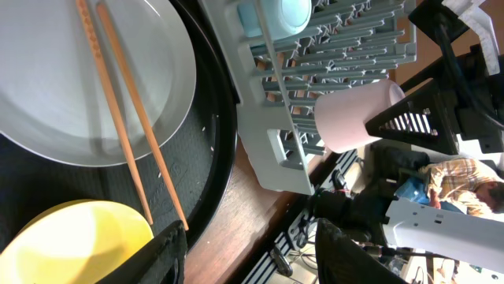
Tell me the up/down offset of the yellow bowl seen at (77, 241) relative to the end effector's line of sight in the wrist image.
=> 0.12 m down
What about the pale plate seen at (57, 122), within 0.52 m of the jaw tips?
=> Yes
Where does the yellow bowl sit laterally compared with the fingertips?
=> 0.17 m to the left
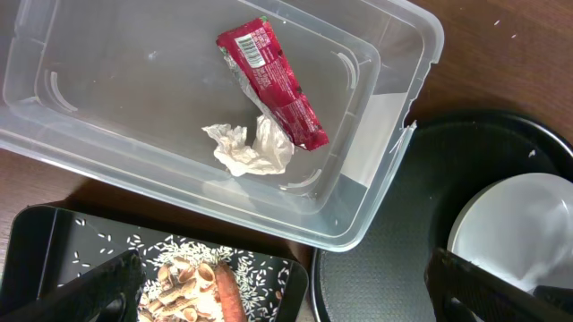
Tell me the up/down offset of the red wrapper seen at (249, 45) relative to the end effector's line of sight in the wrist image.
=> 0.05 m up
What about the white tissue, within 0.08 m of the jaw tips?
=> No
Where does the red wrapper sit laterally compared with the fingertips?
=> 0.03 m to the left
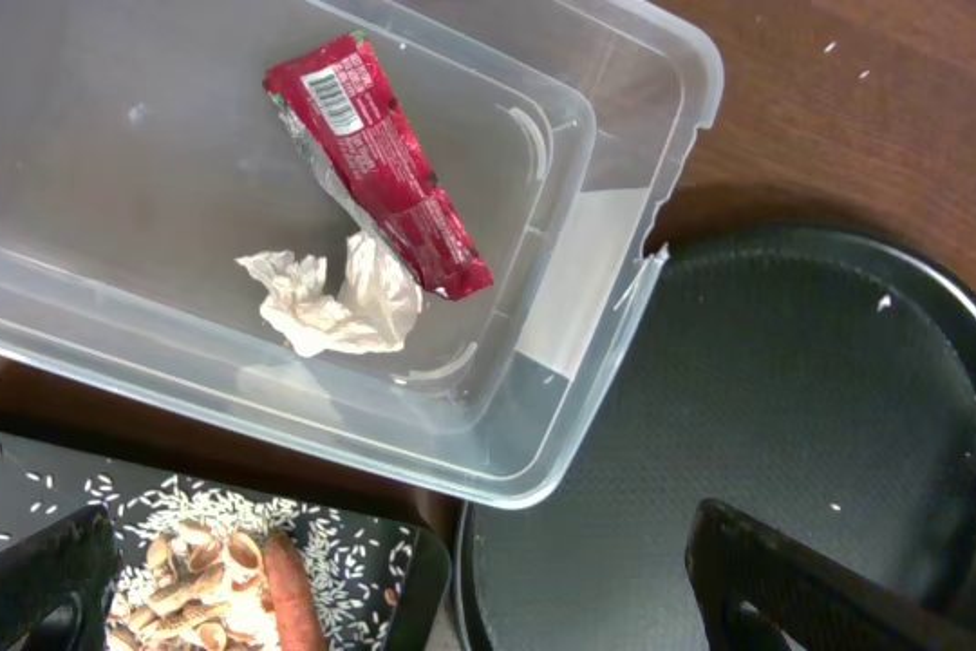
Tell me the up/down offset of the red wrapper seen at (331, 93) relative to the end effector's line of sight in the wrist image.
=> 0.05 m up
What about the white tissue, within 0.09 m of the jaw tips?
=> No
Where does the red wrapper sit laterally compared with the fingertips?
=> 0.03 m to the left
